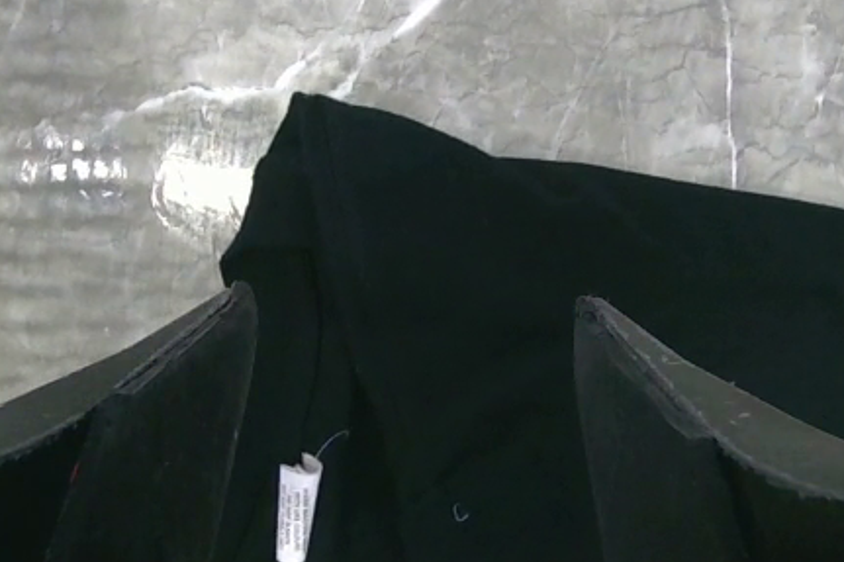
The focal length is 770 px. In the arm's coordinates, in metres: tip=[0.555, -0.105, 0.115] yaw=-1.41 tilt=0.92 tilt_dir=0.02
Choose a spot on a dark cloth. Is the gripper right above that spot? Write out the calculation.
Dark cloth: at (418, 265)
Spot straight below the gripper: (374, 286)
Error right in the image ~ 0.013 m
Error up in the image ~ 0.006 m
Image right, in the arm's axes = (cos(yaw), sin(yaw)) = (cos(-1.41), sin(-1.41)) = (0.160, -0.987)
Image up, in the arm's axes = (-sin(yaw), cos(yaw)) = (0.987, 0.160)
Move = error right * image right + error up * image up = 0.013 * (0.160, -0.987) + 0.006 * (0.987, 0.160) = (0.008, -0.012) m
Target = tip + move = (0.555, -0.105) + (0.008, -0.012) = (0.563, -0.117) m
Length of the move = sqrt(0.008**2 + (-0.012)**2) = 0.014 m
Lined up (within 0.02 m)? 0.014 < 0.02, so yes
